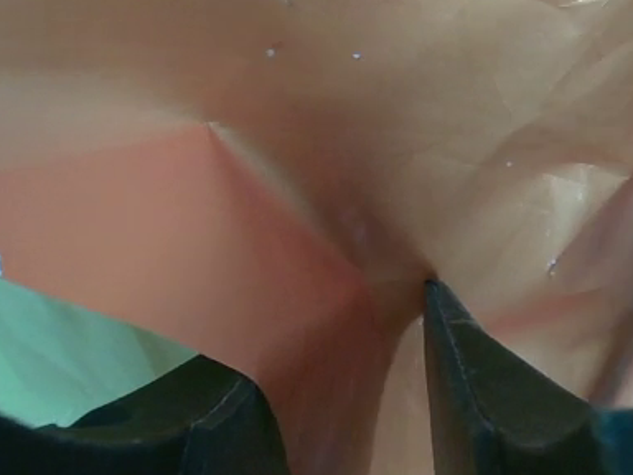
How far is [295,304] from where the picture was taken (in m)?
0.13

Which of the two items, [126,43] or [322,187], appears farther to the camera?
[322,187]

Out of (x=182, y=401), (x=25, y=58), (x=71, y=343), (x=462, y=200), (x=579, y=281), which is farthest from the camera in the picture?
(x=579, y=281)

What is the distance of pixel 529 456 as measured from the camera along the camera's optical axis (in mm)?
42

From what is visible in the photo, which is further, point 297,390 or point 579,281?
point 579,281

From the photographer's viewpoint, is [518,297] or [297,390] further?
[518,297]

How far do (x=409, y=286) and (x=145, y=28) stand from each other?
0.282 ft

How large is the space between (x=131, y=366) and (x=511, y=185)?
102 mm

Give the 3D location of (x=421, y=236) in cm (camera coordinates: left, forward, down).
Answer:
(-2.6, 16.1, 0.0)

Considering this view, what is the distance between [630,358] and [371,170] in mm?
124

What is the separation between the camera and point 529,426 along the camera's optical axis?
69 mm

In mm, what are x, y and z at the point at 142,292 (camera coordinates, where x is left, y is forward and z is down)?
(32, 127, 10)

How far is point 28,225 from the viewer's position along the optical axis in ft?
0.40

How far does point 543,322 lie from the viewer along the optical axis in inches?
7.42

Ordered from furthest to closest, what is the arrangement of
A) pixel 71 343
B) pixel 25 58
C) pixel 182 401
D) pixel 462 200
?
1. pixel 462 200
2. pixel 71 343
3. pixel 25 58
4. pixel 182 401

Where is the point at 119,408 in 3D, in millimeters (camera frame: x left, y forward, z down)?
(24, 83, 21)

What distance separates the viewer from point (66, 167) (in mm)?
122

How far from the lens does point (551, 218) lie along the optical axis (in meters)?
0.17

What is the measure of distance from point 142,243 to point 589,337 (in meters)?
0.14

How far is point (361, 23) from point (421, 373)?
9.1 centimetres

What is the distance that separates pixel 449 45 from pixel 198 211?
68 mm

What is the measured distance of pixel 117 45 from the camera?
0.12 meters

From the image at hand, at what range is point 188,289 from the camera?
0.423 feet
